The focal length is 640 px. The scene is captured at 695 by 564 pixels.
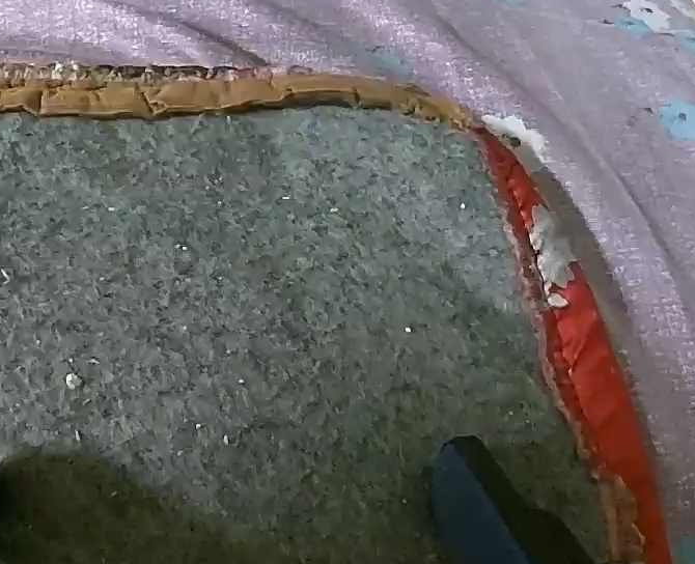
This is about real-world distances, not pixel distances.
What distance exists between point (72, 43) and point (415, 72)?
11.6 cm

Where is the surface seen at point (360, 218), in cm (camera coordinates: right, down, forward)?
(0.3, -1.5, 15.7)

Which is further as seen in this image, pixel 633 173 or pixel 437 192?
pixel 633 173

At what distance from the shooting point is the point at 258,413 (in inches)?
4.83

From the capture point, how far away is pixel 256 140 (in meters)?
0.165

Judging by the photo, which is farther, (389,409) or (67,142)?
(67,142)

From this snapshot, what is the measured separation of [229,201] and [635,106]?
167 millimetres

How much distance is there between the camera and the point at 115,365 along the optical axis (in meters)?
0.124

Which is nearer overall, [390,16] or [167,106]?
[167,106]

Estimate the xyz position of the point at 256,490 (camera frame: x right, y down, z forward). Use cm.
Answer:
(-1.6, 3.9, 11.4)

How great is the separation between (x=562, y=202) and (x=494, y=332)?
0.059 meters

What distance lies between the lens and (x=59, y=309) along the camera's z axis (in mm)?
129

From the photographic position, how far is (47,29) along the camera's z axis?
0.626 feet

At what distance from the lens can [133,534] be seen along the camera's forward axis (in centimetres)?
10.4

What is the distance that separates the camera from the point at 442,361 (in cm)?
13.6

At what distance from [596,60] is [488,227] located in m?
0.136

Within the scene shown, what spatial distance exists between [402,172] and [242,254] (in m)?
0.047

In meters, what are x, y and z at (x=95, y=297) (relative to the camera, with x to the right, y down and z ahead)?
(-0.055, 0.003, 0.132)

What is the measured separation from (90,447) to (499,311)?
0.093 metres

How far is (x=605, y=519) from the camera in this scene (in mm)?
119

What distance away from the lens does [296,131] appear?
16.6 centimetres

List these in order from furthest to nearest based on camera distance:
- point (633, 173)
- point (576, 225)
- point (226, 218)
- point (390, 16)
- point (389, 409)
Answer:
point (390, 16), point (633, 173), point (576, 225), point (226, 218), point (389, 409)

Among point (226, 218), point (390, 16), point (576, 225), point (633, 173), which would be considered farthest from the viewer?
point (390, 16)
